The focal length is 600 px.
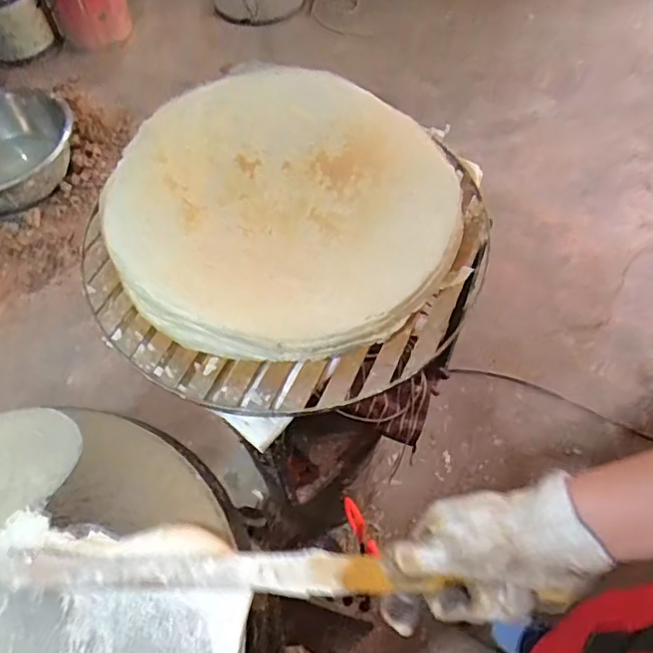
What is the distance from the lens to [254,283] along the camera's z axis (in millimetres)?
622

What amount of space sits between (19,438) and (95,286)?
0.683 feet

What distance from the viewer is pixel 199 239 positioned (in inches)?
25.35

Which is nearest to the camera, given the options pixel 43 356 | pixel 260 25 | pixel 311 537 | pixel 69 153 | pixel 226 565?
pixel 226 565

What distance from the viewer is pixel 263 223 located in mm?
662

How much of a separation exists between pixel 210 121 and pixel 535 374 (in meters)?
1.147

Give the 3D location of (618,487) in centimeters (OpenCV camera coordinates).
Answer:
(19.2, 10.5, 39.5)

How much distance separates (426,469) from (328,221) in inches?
35.48

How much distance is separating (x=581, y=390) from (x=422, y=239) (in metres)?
1.094

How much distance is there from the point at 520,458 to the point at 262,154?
98.7 centimetres

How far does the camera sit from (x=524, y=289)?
1.760 m

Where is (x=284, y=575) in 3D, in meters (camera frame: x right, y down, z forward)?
(-0.031, 0.185, 0.446)

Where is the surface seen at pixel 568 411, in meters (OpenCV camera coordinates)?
(0.602, 0.212, 1.498)

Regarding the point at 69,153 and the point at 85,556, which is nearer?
the point at 85,556

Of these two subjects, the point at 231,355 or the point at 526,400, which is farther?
the point at 526,400

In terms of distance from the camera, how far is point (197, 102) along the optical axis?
0.735m

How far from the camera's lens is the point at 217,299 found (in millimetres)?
594

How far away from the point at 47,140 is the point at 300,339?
1.976m

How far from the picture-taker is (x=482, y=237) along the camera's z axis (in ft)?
2.315

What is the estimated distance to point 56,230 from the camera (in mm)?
1955

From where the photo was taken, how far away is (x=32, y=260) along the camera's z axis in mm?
1894

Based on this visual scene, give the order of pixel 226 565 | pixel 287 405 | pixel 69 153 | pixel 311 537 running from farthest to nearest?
1. pixel 69 153
2. pixel 311 537
3. pixel 287 405
4. pixel 226 565

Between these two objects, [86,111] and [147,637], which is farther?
[86,111]
